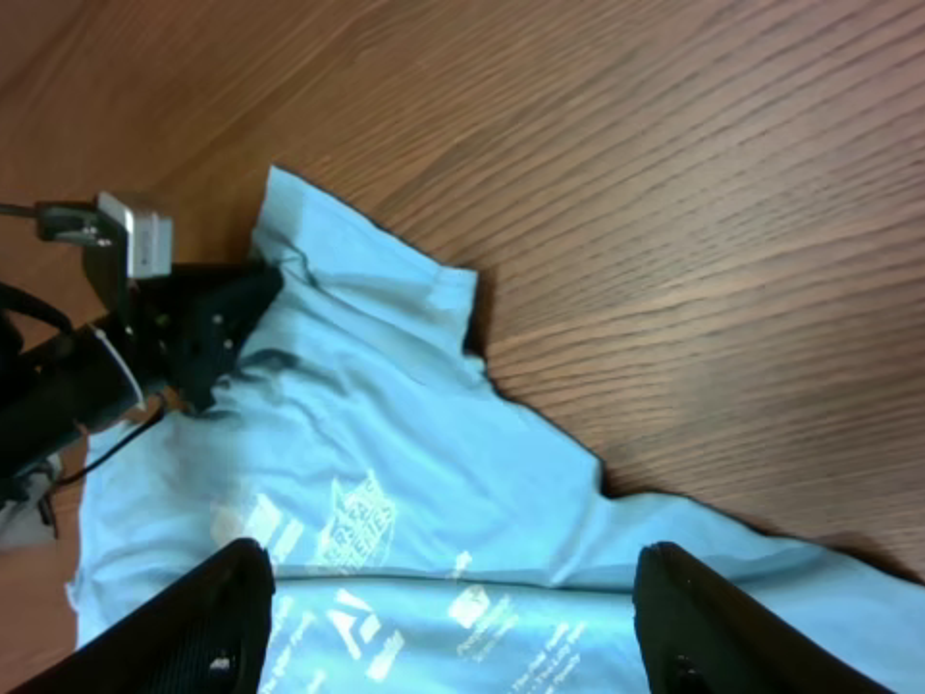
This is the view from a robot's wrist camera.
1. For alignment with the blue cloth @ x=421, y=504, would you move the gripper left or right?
Left
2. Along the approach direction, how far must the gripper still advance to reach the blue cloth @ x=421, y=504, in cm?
26.5 centimetres
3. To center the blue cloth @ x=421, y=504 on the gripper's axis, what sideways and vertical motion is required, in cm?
Left: 2.2 centimetres, down: 20.0 centimetres
